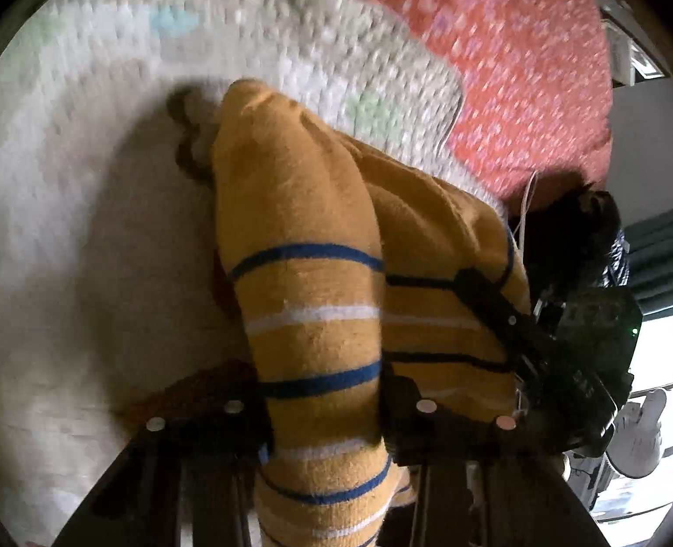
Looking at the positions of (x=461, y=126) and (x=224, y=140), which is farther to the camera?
(x=461, y=126)

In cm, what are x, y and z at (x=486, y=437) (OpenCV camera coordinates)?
(4.7, 5.0, 6.2)

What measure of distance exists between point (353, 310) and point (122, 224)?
132mm

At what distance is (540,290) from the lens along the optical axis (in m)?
0.74

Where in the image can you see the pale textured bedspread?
(71, 208)

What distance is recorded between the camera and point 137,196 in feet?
0.39

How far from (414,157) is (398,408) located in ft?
1.04

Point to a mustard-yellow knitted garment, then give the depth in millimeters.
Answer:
(306, 235), 87 millimeters

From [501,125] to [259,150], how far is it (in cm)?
50.1

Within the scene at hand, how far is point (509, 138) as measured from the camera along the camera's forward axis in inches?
16.30

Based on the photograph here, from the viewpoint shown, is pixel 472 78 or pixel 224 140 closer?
pixel 224 140

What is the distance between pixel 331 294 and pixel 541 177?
834 mm

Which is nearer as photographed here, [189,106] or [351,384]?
[351,384]

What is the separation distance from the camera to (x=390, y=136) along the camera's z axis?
0.955 feet

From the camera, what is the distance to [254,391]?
0.08 metres

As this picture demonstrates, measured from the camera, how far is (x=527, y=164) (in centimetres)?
50.0

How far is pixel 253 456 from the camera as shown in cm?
6.0

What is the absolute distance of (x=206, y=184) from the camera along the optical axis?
151 millimetres

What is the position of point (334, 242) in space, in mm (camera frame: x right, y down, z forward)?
(-1, -11, 90)
